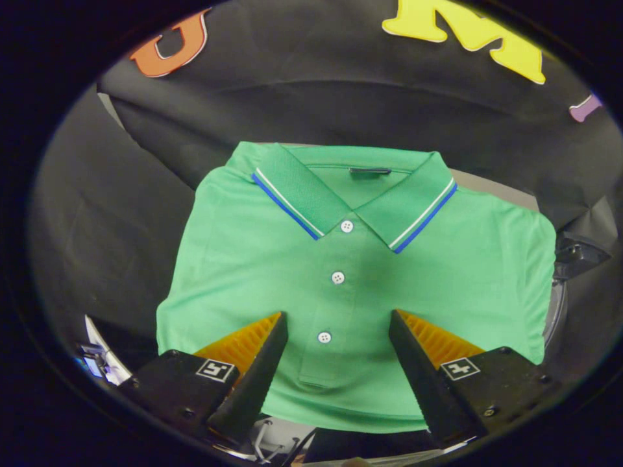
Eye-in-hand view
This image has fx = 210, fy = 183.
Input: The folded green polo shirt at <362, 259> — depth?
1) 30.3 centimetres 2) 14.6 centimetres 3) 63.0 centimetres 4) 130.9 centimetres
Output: 2) 14.6 centimetres
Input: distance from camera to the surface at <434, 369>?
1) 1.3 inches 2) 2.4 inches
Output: 2) 2.4 inches
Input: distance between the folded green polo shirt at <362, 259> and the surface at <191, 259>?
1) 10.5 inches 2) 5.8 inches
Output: 2) 5.8 inches
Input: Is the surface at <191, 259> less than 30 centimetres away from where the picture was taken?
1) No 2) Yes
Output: 2) Yes
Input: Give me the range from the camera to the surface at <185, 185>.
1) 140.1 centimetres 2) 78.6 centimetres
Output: 2) 78.6 centimetres
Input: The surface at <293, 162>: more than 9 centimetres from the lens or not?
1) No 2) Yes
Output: 2) Yes
